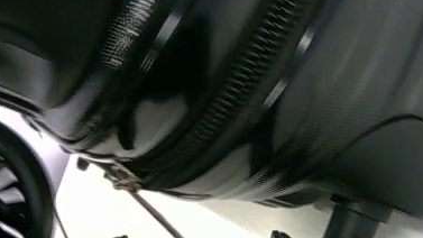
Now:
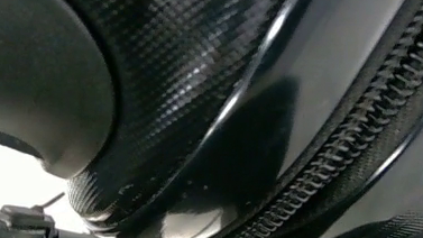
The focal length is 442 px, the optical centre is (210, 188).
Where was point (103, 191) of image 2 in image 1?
moved
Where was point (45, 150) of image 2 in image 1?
moved
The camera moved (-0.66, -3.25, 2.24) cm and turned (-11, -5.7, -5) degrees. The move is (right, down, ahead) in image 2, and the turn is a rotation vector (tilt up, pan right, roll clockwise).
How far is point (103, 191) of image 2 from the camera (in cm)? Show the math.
Same point in image 1: it moved, so can't triangulate
Depth ≈ 8.8 cm
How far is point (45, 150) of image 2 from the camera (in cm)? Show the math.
Same point in image 1: it moved, so can't triangulate
Depth ≈ 8.0 cm
